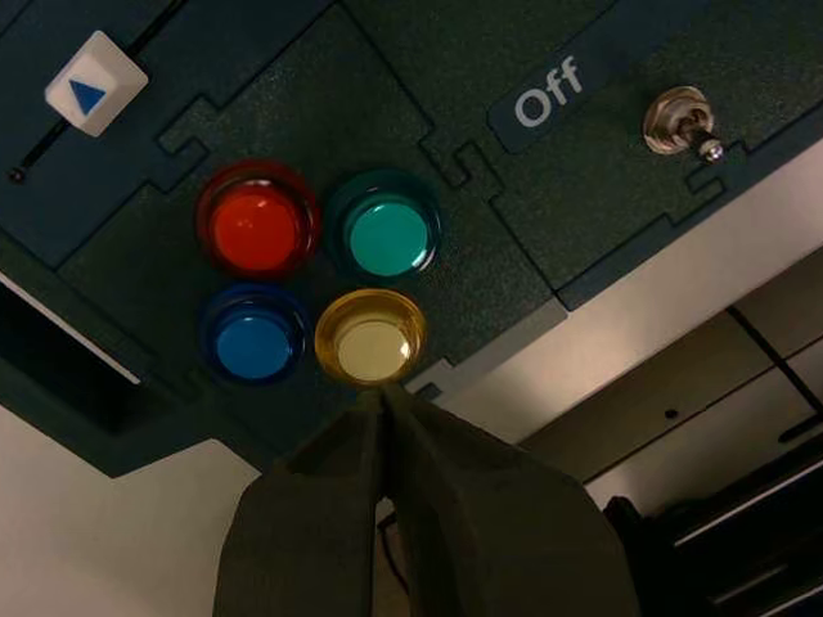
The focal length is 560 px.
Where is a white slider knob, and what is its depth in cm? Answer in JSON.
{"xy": [94, 84], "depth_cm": 11.5}
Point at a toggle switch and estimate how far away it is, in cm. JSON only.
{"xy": [683, 122], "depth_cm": 13.8}
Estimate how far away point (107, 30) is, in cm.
12.3
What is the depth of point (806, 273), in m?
0.390
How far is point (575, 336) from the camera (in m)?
0.273
